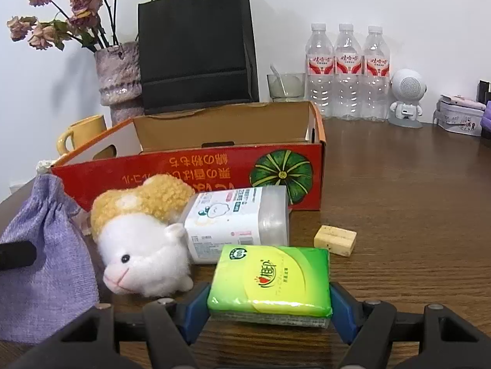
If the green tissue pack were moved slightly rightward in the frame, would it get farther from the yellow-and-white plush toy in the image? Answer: Yes
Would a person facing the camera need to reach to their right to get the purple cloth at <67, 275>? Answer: Yes
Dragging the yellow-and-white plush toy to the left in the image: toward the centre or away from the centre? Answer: Away from the centre
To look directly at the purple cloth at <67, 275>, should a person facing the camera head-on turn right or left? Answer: Right
